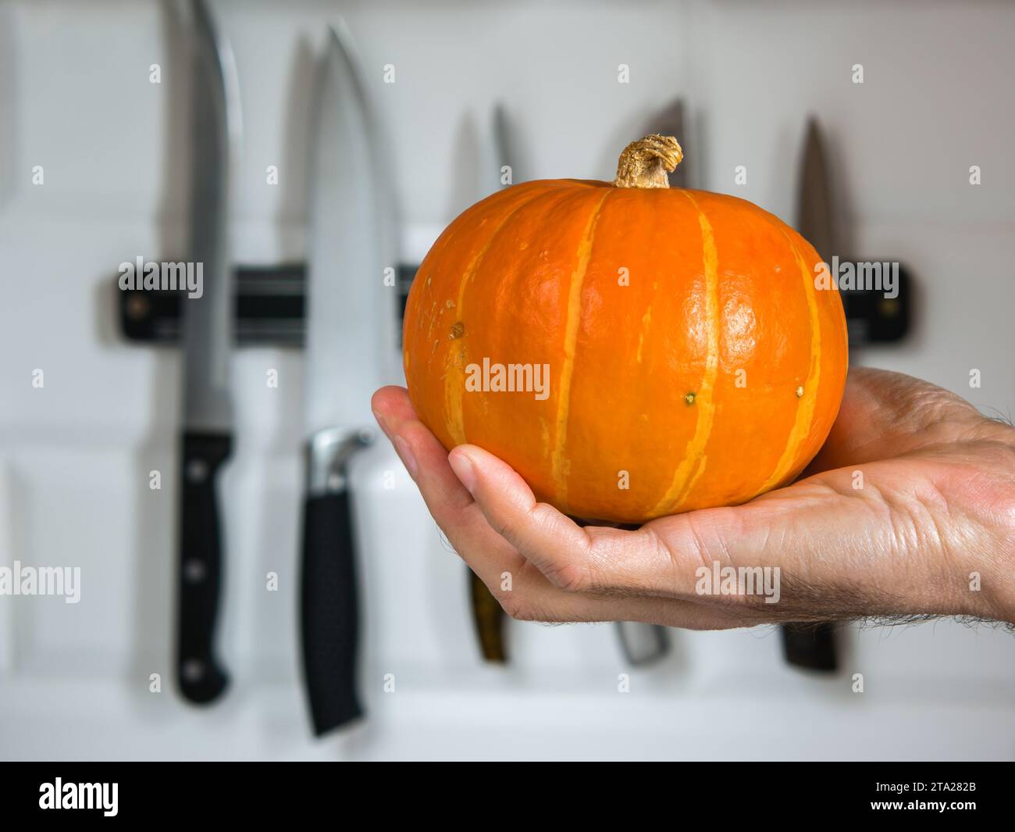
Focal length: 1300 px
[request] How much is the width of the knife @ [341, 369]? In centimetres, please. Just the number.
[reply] 3.9
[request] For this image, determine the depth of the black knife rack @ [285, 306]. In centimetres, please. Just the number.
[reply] 61.9
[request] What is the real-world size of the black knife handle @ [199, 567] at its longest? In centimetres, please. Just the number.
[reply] 12.5
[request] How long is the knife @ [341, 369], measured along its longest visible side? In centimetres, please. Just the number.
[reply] 32.2
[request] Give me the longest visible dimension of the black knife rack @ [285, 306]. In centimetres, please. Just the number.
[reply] 37.4
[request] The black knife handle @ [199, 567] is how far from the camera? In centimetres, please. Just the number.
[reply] 60.8
